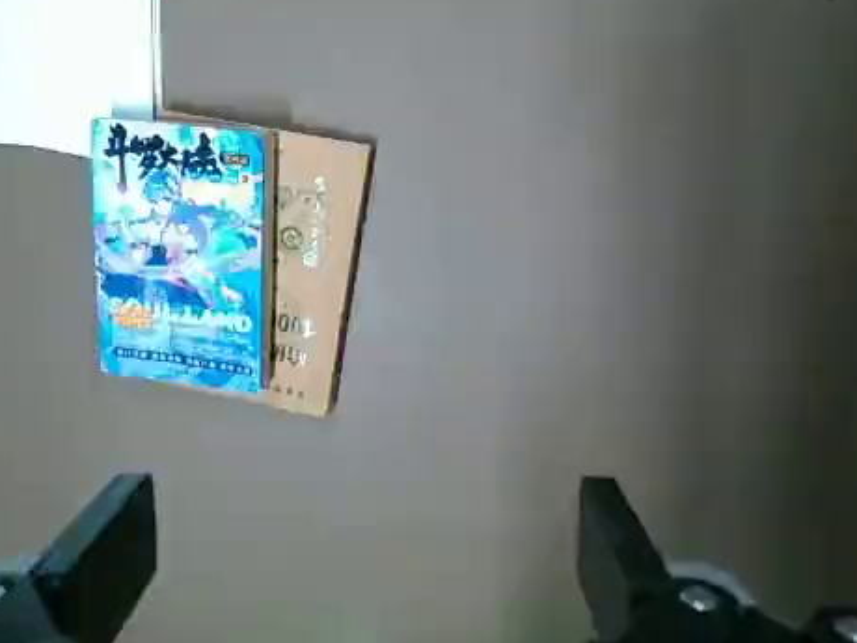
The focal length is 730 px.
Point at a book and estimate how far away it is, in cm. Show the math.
Location: (179, 191)
Edge pixels: (179, 380), (183, 123)
Span in pixels = √((183 − 179)² + (380 − 123)²) = 257 px
Real span ≈ 21.0 cm
Depth = focal length × real span ÷ span in pixels = 730 × 21.0 ÷ 257 = 59.6 cm
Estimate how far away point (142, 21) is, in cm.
56.4
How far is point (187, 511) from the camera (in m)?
0.665
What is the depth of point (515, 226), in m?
0.570
